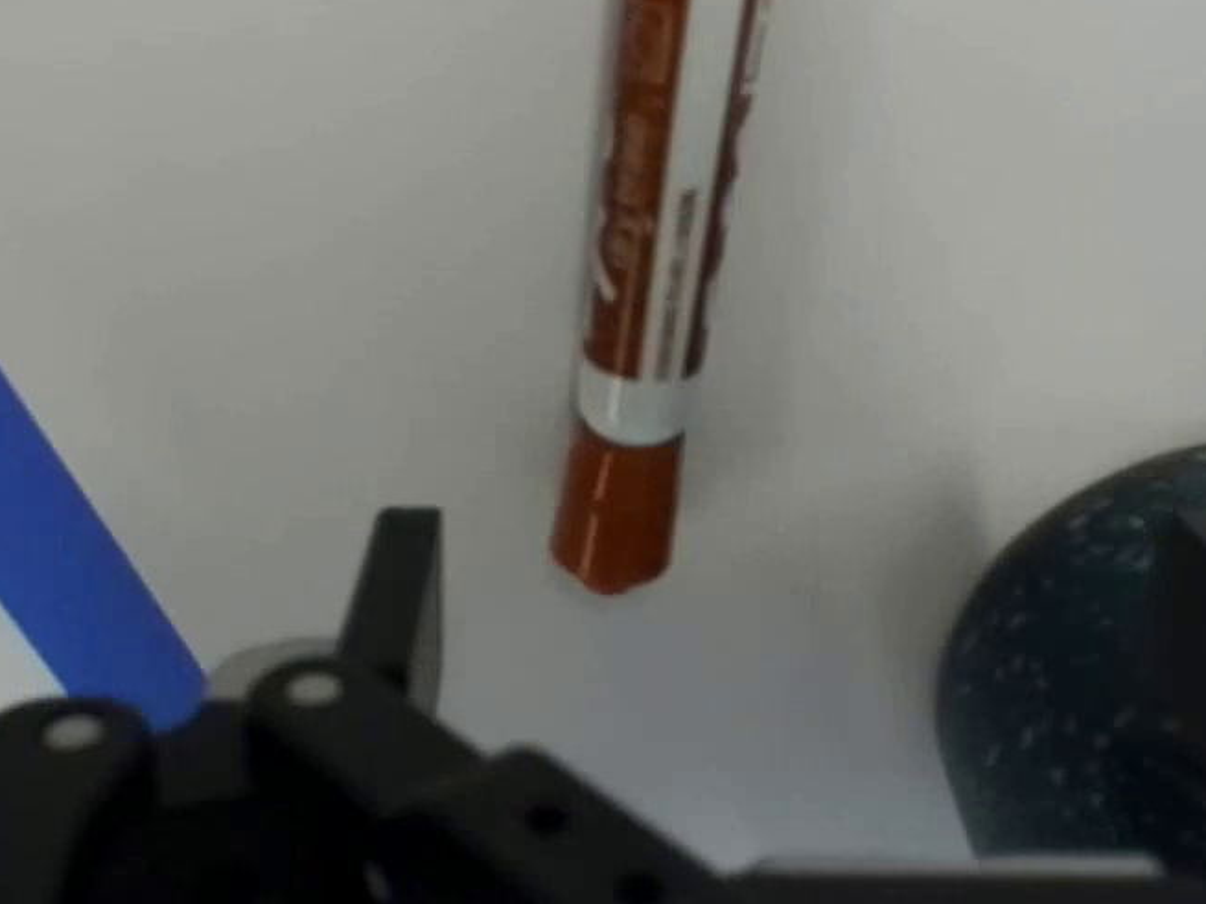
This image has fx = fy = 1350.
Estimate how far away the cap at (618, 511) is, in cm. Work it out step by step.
Physical span ≈ 1.7 cm
Edges: (561, 503), (674, 520)
Apparent span = √((674 − 561)² + (520 − 503)²) = 114 px
Distance from the camera = focal length × physical span / apparent span = 1350 × 1.7 / 114 = 20.1 cm
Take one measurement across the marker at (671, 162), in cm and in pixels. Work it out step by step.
Physical span ≈ 1.7 cm
Edges: (606, 155), (735, 170)
Apparent span = √((735 − 606)² + (170 − 155)²) = 130 px
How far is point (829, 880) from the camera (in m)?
0.096
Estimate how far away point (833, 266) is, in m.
0.188
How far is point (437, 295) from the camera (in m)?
0.190
